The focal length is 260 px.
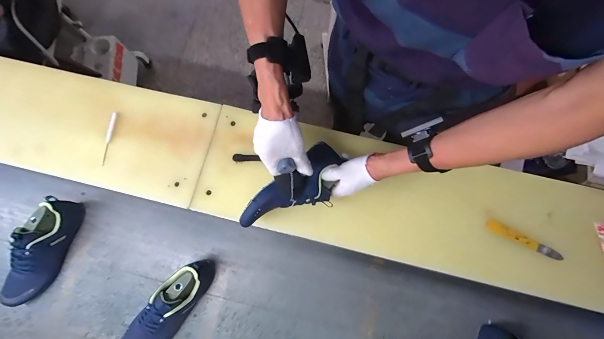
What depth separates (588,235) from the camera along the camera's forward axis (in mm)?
572

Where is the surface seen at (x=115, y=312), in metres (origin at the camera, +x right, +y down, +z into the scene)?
(-0.438, 0.336, 0.615)

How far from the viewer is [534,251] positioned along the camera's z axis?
0.568m

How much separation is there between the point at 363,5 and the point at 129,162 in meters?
0.603

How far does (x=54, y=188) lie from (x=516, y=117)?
971mm

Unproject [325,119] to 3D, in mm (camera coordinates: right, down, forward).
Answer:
(125, -272, 1417)

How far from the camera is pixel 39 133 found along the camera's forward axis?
0.654 meters

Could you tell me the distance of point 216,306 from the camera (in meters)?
0.609

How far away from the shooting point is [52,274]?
2.054ft

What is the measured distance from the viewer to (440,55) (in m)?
0.283

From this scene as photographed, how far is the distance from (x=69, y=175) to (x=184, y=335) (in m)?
0.465

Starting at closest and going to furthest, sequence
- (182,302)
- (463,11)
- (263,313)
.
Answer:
1. (463,11)
2. (182,302)
3. (263,313)

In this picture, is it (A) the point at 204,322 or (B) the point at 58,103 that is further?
(B) the point at 58,103

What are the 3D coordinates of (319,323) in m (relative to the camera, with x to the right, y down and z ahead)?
(0.040, 0.358, 0.609)

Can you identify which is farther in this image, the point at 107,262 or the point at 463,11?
the point at 107,262

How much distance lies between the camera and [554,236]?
1.880ft

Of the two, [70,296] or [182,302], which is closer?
[182,302]

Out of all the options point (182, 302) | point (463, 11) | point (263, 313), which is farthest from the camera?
point (263, 313)

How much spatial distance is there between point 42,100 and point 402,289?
3.293 ft

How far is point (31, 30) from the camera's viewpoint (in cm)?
87.2

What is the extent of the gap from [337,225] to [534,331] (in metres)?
0.474

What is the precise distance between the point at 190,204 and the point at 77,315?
384mm

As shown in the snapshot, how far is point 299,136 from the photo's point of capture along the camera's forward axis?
0.424 meters
